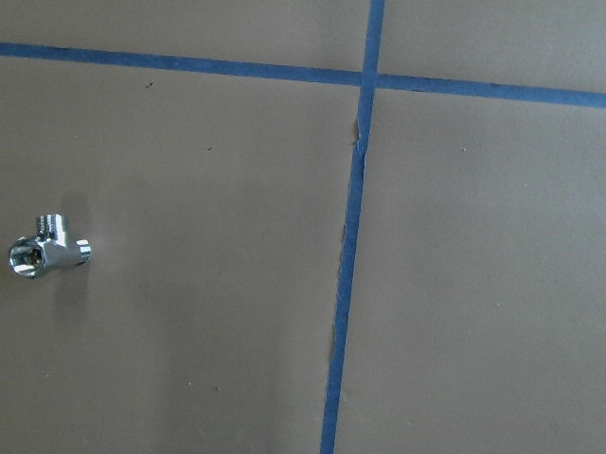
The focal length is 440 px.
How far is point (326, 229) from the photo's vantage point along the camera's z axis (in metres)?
0.320

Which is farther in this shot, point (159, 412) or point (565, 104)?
point (159, 412)

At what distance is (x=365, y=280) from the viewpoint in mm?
319

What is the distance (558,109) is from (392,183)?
0.127 metres

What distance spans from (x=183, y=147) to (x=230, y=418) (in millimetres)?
205

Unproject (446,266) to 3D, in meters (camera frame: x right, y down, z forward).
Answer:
(0.102, 0.029, 0.316)

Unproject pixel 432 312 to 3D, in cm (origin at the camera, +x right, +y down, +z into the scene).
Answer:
(9.3, 6.3, 31.7)

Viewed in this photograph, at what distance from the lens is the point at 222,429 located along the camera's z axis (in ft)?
1.072

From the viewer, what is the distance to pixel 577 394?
31.2 cm

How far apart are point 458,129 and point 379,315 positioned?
146 mm

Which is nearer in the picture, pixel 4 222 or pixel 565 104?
pixel 565 104

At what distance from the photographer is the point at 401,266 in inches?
12.49

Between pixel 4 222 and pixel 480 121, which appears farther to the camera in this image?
pixel 4 222

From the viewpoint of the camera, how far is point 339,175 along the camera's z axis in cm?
31.8

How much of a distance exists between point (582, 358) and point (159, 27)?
0.390m

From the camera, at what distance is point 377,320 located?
319 millimetres

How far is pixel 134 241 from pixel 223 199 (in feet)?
0.245

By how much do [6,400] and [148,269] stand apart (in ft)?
0.501

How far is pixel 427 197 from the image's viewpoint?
31.5 cm

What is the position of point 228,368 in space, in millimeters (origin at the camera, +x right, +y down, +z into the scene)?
(-56, 106, 326)

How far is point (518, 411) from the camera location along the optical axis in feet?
1.032
